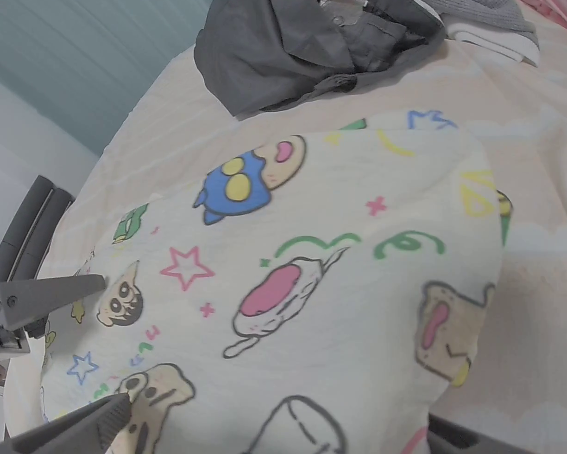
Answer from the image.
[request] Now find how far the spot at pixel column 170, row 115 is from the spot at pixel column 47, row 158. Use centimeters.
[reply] Roughly 190.7 cm.
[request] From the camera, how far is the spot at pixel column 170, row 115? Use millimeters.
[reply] Looks like 394 mm.
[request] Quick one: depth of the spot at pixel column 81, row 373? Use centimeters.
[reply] 9.3 cm, roughly.
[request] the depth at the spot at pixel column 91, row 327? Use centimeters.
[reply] About 11.5 cm from the camera.
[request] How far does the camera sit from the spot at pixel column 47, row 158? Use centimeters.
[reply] About 132.6 cm from the camera.
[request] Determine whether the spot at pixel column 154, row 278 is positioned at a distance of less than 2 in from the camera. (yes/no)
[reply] No.
